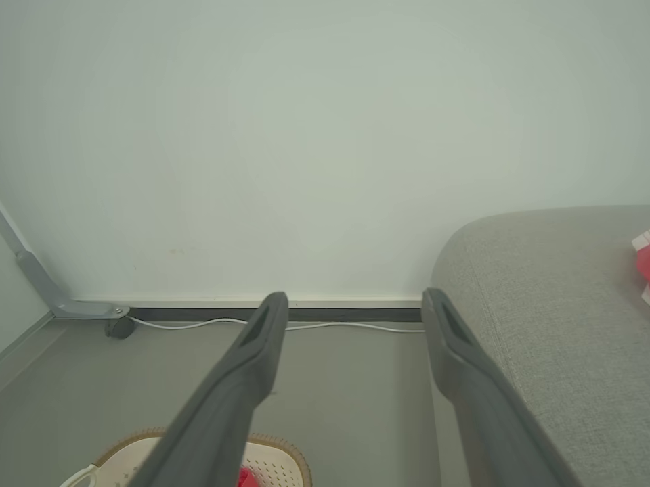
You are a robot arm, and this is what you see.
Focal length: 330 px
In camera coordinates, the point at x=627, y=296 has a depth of 26 cm.
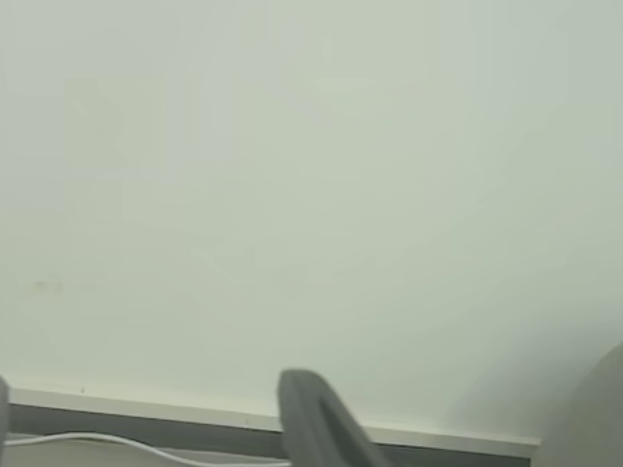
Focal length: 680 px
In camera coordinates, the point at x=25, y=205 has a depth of 69 cm.
